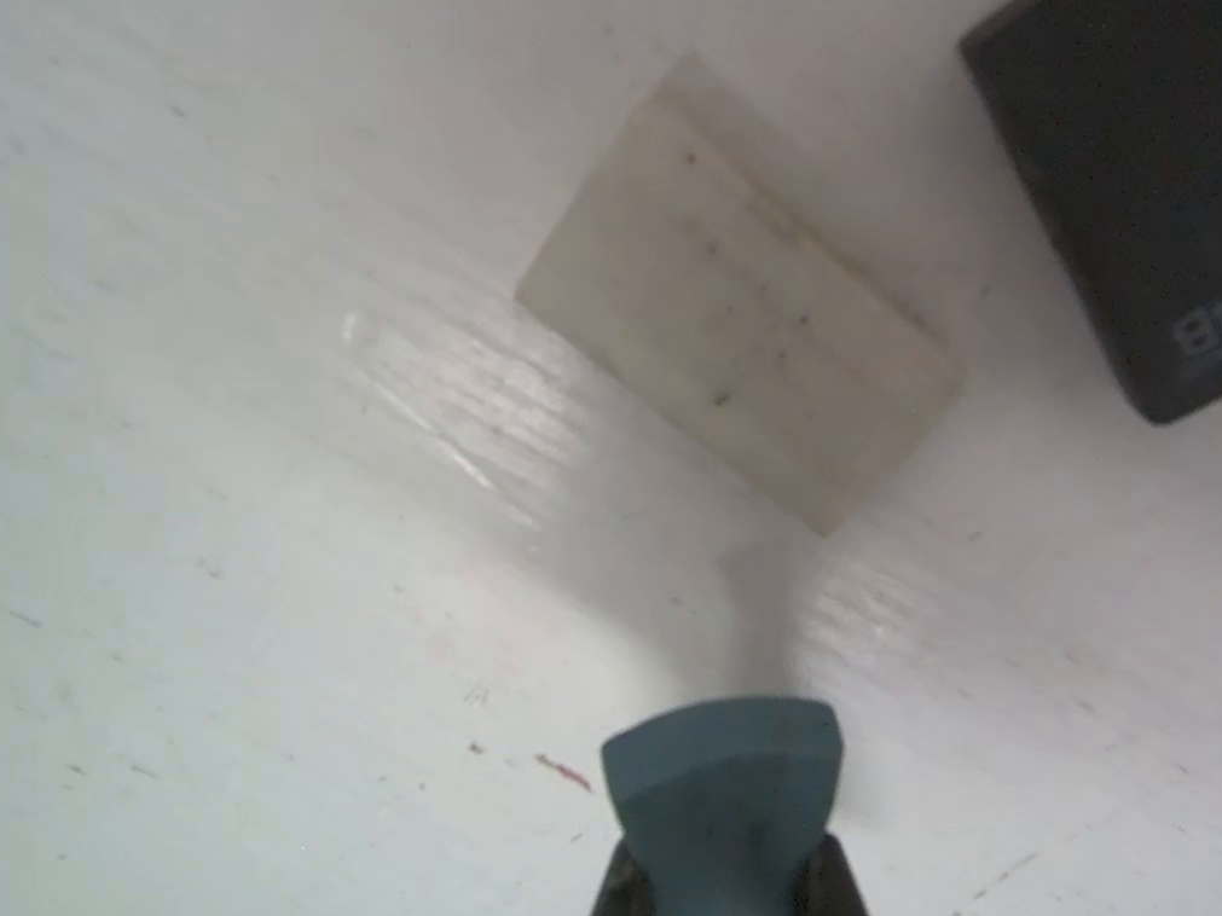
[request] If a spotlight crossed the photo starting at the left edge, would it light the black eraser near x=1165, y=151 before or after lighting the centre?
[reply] after
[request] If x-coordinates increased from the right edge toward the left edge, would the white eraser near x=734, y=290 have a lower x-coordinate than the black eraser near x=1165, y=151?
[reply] no
